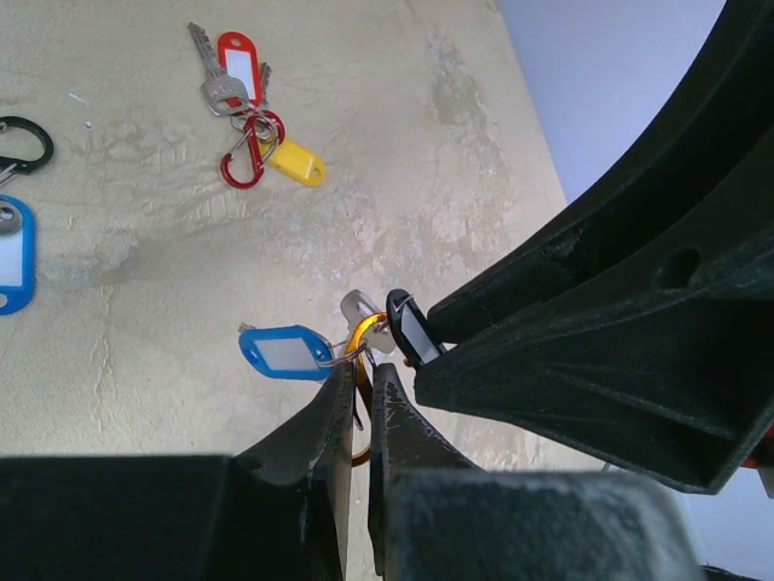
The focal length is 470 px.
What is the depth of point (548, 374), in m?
0.119
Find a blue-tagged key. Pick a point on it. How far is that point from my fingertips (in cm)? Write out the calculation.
Where the fingertips would meet: pixel (367, 374), depth ≈ 14.8 cm
Blue-tagged key: pixel (281, 351), depth ≈ 17.5 cm
Ahead = object depth − fingertip depth = 17.5 − 14.8 = 2.7 cm
Right of the fingertips ≈ -3.4 cm
Down from the fingertips ≈ -0.4 cm
Distance = √(ahead² + right² + down²) = √(2.7² + (-3.4)² + (-0.4)²) = 4.4 cm
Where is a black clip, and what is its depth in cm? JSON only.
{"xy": [12, 166], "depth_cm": 18.8}
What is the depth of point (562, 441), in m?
0.127
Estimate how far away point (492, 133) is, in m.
0.459
